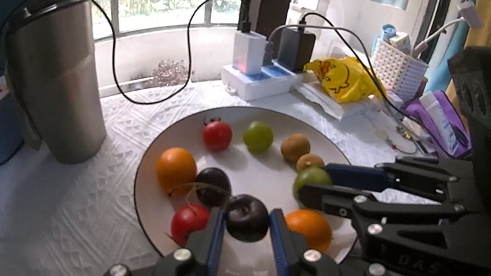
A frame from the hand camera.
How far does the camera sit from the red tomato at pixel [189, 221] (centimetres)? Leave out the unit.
12
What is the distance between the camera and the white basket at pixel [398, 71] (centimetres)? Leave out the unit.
29
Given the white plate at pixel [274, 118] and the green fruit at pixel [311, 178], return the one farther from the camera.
white plate
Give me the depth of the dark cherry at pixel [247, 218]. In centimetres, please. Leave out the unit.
11
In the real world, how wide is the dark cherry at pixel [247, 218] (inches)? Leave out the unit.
1
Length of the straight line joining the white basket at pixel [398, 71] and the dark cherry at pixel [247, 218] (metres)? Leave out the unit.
0.39
